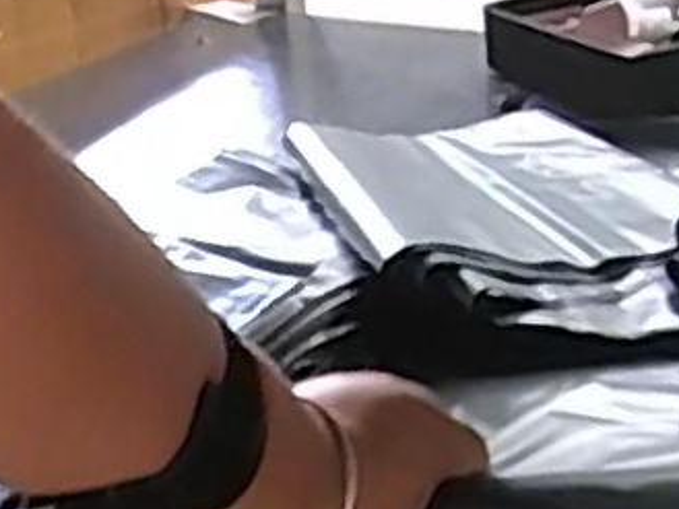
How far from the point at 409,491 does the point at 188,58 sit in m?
0.89

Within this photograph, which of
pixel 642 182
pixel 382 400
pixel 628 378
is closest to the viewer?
pixel 382 400

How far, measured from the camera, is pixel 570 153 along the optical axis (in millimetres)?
961

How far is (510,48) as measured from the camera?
1167 mm

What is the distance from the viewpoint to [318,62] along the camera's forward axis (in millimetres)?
1335

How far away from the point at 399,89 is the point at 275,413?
2.764 ft

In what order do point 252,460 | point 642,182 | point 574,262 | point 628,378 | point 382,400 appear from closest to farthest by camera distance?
1. point 252,460
2. point 382,400
3. point 628,378
4. point 574,262
5. point 642,182

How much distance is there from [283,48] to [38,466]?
1.06 meters

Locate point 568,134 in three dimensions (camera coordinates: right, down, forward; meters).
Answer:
(0.170, -0.089, 0.999)

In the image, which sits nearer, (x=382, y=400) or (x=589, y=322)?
(x=382, y=400)

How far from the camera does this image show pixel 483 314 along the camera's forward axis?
71.9cm

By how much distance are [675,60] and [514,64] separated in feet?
0.55

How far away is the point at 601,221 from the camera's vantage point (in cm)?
84.5

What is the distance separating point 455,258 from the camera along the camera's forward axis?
2.418 ft

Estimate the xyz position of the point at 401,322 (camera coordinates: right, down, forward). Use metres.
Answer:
(0.034, 0.037, 0.734)

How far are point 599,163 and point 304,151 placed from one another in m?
0.21

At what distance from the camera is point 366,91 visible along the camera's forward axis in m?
1.26

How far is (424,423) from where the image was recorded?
21.32 inches

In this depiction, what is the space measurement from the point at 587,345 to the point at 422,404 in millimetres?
201

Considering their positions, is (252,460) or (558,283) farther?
(558,283)

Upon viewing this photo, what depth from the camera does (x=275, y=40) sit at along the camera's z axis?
1.40m

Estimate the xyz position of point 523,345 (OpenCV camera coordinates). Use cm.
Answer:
(9.7, 4.8, 71.5)
